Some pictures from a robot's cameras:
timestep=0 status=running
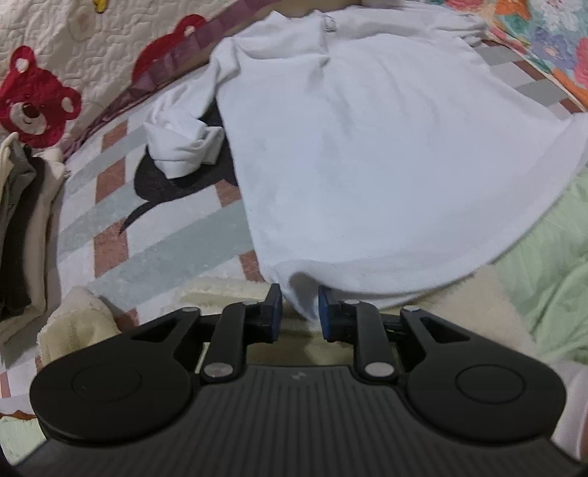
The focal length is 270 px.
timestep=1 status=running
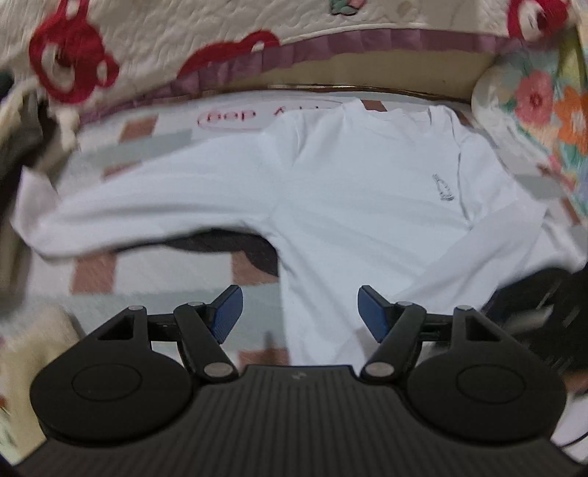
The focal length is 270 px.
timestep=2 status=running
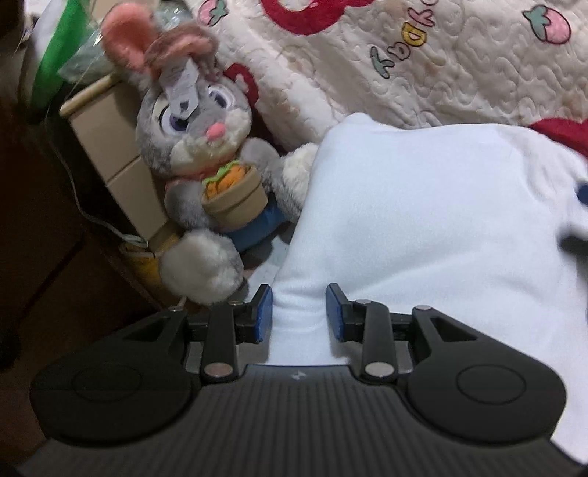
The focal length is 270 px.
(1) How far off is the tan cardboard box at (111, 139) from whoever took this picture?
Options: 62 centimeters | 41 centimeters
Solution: 41 centimeters
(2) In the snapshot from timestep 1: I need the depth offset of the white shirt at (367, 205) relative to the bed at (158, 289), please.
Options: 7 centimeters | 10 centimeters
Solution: 7 centimeters
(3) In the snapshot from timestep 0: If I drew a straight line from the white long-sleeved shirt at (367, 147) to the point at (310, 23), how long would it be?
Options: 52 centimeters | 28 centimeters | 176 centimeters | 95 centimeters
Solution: 28 centimeters
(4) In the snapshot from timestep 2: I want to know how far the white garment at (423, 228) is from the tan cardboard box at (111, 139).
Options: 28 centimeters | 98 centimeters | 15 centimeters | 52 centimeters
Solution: 52 centimeters
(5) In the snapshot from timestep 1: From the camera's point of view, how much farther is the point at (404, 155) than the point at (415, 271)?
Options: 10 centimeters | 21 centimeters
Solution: 10 centimeters
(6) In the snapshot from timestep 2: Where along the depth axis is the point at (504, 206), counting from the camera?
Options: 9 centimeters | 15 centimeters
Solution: 15 centimeters
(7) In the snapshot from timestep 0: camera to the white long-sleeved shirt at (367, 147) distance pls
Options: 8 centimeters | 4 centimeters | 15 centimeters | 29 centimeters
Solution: 29 centimeters
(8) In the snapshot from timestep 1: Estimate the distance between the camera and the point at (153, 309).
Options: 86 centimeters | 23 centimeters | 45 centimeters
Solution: 23 centimeters
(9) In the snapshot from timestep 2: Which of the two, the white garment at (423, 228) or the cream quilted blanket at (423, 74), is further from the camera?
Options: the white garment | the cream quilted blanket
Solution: the cream quilted blanket
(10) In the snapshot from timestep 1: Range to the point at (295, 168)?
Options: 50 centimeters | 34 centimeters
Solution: 34 centimeters
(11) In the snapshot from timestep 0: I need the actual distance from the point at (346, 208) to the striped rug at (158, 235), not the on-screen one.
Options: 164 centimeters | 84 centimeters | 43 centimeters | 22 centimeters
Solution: 22 centimeters
